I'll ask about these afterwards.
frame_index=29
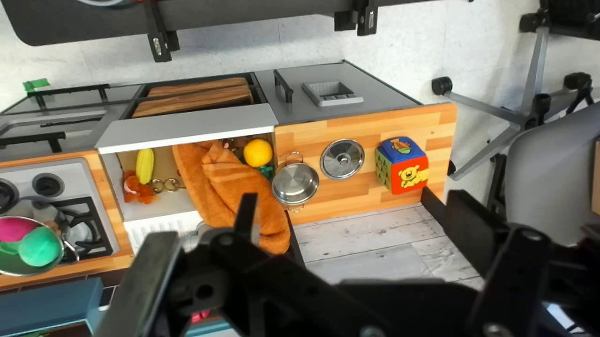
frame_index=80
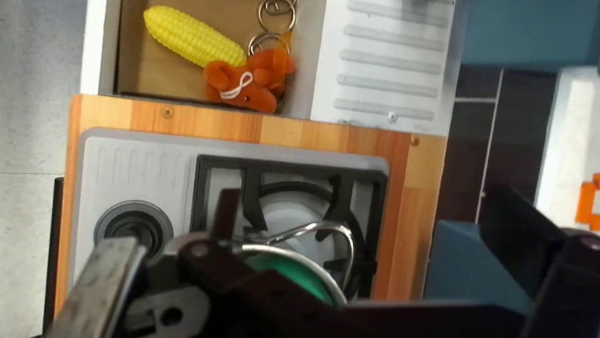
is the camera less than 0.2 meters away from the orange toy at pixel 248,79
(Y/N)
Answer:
N
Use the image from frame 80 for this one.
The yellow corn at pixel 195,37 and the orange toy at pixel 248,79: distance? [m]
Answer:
0.054 meters
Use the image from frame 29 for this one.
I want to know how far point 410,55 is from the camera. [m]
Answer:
1.194 meters
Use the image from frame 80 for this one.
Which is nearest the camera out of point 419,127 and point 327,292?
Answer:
point 327,292
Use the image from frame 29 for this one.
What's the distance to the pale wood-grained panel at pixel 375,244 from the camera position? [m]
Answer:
0.699 meters
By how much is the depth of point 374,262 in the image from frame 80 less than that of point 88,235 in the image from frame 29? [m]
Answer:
0.326 meters
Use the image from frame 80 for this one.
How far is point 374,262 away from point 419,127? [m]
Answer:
0.105 meters
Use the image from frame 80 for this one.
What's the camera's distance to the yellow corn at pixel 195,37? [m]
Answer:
0.341 meters
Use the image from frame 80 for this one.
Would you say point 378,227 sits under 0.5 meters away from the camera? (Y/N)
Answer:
Y
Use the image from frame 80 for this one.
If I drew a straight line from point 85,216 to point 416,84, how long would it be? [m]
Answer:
0.248 meters
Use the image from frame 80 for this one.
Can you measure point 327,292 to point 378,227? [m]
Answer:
0.102 meters
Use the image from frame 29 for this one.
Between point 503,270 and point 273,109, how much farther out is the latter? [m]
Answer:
0.654 meters
